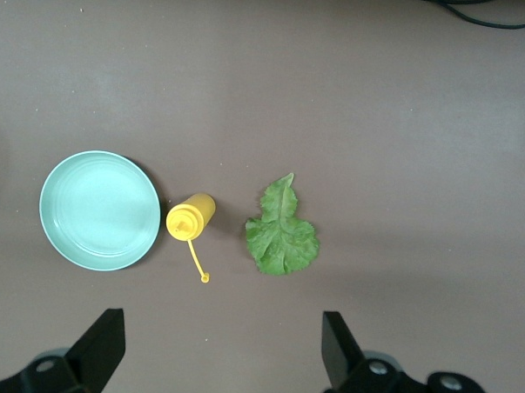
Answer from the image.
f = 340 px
The lateral move that lines the hand up with the leaf is 0.071 m right.
The yellow squeeze bottle is positioned to the gripper's left.
Ignoring sideways offset, the yellow squeeze bottle is ahead of the fingertips along the approach axis by 0.252 m.
In the gripper's frame, the yellow squeeze bottle sits relative to its pointing line, up or down, at 0.005 m up.
The along-axis distance from the fingertips to the leaf works out to 0.390 m.
